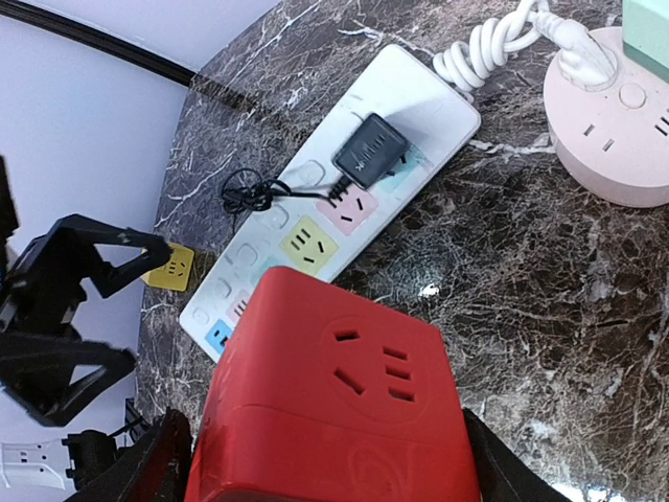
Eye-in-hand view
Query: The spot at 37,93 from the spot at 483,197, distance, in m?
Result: Approximately 0.769 m
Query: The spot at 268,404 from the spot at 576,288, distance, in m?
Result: Approximately 0.175 m
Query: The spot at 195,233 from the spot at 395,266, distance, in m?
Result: Approximately 0.335 m
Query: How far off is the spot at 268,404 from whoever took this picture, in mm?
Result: Approximately 60 mm
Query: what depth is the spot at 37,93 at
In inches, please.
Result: Approximately 19.5 in
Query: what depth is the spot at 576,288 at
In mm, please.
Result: Approximately 158 mm
